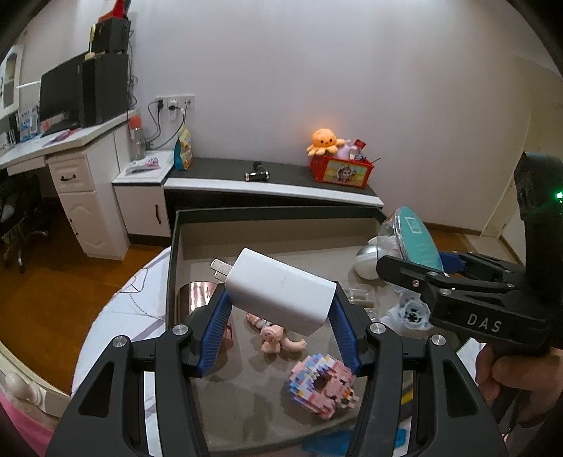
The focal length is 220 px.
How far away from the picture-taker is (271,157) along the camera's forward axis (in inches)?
49.49

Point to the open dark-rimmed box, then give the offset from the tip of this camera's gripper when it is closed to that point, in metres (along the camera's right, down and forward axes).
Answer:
[176,246], offset (-0.098, -0.020, 0.068)

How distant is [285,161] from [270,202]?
1.310 feet

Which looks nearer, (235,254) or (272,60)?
(235,254)

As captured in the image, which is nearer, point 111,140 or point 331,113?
point 111,140

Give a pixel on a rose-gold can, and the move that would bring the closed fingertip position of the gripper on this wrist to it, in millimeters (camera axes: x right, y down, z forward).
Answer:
(197,291), offset (-64, 15, 34)

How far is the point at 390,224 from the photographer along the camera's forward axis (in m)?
0.15

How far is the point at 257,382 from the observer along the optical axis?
0.495 ft

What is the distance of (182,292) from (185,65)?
122.1cm

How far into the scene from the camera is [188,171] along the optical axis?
104.3 centimetres

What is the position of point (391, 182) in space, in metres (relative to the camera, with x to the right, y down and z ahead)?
(0.863, -0.365, 1.443)

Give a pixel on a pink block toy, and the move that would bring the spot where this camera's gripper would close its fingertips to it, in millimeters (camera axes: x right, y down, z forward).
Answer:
[324,386], offset (38, 88, 6)

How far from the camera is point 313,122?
113.9 cm

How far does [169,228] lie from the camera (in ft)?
3.51

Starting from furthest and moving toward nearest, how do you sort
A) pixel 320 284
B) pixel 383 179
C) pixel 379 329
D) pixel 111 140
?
pixel 383 179
pixel 111 140
pixel 320 284
pixel 379 329

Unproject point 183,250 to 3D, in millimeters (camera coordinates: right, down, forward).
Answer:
(-107, 22, 233)

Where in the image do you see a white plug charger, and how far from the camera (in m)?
(281, 295), 0.089 m

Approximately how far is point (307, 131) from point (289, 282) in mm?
1250

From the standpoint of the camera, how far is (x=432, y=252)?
5.64 inches

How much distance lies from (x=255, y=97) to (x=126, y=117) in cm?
72.2

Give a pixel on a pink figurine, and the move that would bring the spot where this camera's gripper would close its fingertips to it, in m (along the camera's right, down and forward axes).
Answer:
(274, 337), offset (-0.001, 0.048, 0.025)

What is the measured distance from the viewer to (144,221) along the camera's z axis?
3.337ft
